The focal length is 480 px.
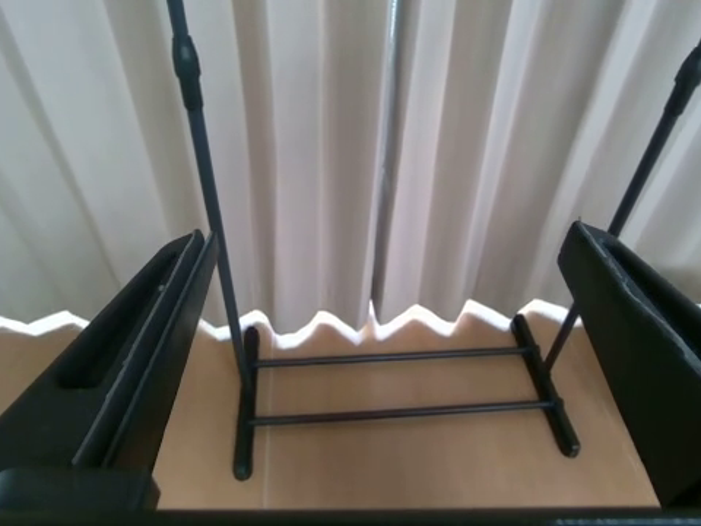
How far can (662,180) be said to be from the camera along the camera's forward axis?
43.10 inches

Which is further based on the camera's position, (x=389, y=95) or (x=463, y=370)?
(x=463, y=370)

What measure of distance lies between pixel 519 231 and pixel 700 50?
56.6 centimetres

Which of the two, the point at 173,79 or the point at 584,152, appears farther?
the point at 584,152

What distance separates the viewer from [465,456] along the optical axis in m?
1.091

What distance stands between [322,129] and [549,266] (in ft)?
2.487

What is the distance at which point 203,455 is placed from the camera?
1.079 meters

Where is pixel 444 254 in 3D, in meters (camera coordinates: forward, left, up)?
(1.198, -0.237, 0.021)

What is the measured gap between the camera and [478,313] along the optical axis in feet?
4.605

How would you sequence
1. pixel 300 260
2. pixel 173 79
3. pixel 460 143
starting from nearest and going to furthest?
pixel 173 79 < pixel 460 143 < pixel 300 260

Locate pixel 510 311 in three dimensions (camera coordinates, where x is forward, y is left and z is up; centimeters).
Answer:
(136.0, -45.7, -13.9)

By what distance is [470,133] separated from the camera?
3.157ft

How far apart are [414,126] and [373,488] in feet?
2.514

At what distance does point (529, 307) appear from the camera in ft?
4.662

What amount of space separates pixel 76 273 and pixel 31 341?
298 mm

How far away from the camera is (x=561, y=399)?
1167 mm

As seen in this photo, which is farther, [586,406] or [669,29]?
[586,406]

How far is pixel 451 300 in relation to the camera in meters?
1.286

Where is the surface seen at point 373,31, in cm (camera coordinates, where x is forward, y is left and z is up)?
(79.8, -3.8, 38.9)

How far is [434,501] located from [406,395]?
0.261 m

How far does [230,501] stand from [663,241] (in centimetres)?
122.4

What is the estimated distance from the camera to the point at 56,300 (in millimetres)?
1262

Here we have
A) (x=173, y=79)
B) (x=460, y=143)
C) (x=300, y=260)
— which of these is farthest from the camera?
(x=300, y=260)
